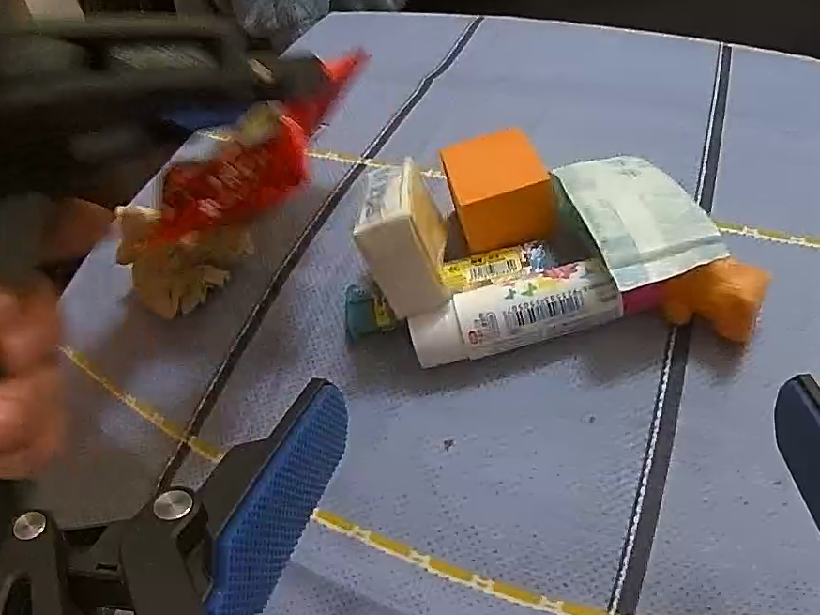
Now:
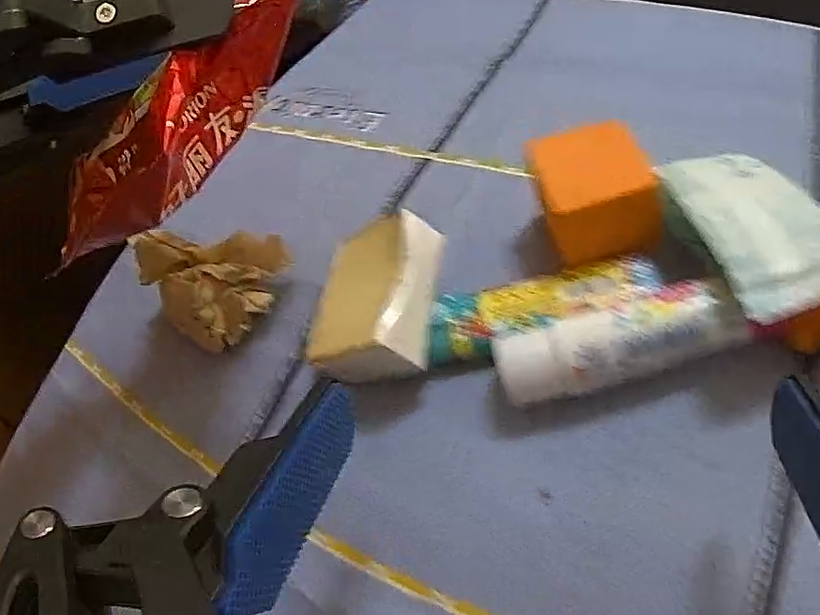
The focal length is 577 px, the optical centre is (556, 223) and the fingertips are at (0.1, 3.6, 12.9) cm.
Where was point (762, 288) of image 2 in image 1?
[632, 266]
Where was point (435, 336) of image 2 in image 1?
[360, 309]
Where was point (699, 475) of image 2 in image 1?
[581, 428]
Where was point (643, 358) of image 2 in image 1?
[529, 326]
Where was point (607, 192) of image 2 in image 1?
[503, 188]
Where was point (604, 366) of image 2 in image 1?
[497, 333]
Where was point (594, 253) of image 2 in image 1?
[498, 240]
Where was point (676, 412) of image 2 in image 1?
[562, 374]
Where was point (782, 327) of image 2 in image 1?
[651, 299]
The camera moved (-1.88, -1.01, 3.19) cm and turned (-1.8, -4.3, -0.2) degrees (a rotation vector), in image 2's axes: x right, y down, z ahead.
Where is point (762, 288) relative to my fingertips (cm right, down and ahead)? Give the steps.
In image 1: (632, 266)
Lens distortion: too large to triangulate
Depth by eye ≈ 14.8 cm
Right of the camera ≈ 5.6 cm
Down from the camera ≈ 1.8 cm
From the fingertips = (right, down, depth) - fingertips = (5.6, 1.8, 14.8) - (0.1, 3.6, 12.9) = (5.5, -1.8, 1.9) cm
Between the fingers? no
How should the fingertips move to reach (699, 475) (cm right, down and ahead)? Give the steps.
In image 1: (581, 428)
Lens distortion: too large to triangulate
Depth by eye ≈ 14.8 cm
Right of the camera ≈ 4.0 cm
Down from the camera ≈ 7.1 cm
From the fingertips = (right, down, depth) - fingertips = (4.0, 7.1, 14.8) - (0.1, 3.6, 12.9) = (3.9, 3.5, 1.9) cm
Between the fingers? no
